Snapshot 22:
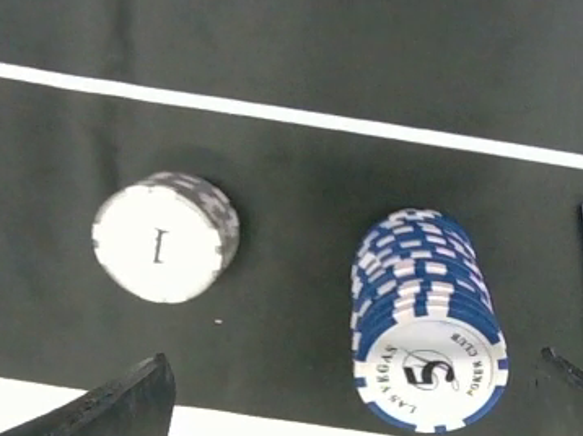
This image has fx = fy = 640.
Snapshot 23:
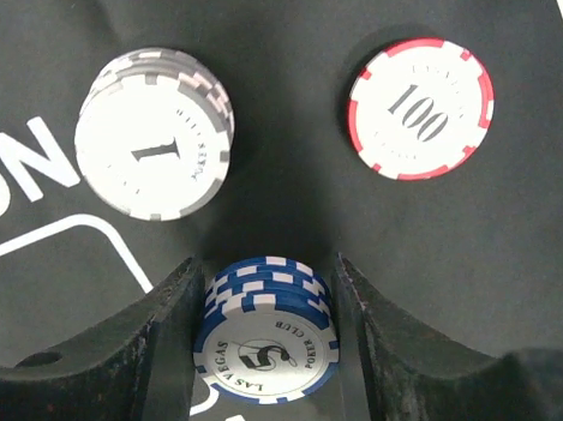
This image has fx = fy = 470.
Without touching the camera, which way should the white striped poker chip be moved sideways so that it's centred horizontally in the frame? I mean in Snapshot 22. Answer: left
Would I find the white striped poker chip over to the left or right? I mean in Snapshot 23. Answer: right
